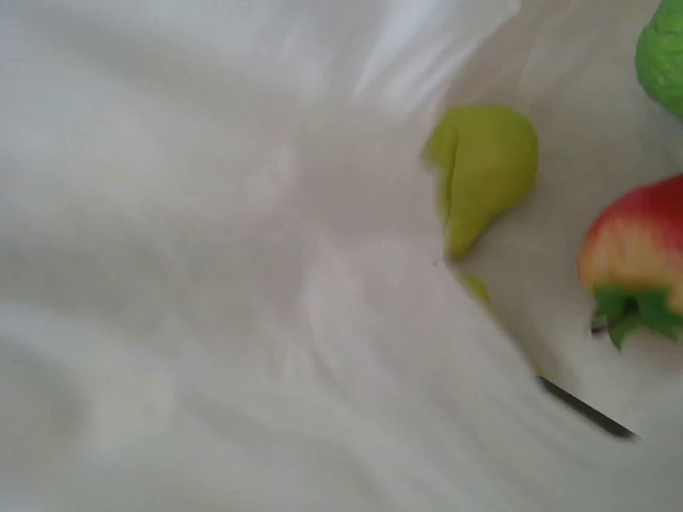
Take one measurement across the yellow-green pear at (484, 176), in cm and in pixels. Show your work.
Physical span ≈ 5.0 cm
Edge pixels: (438, 187), (536, 166)
Apparent span = √((536 − 438)² + (187 − 166)²) = 100 px
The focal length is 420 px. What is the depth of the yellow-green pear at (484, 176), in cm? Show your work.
Depth = focal length × physical span / apparent span = 420 × 5.0 / 100 = 21.0 cm
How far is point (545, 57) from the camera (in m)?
0.262
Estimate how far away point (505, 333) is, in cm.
21.6
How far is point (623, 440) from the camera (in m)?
0.176
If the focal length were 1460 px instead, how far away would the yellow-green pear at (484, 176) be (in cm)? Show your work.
Depth = focal length × physical span / apparent span = 1460 × 5.0 / 100 = 73.0 cm
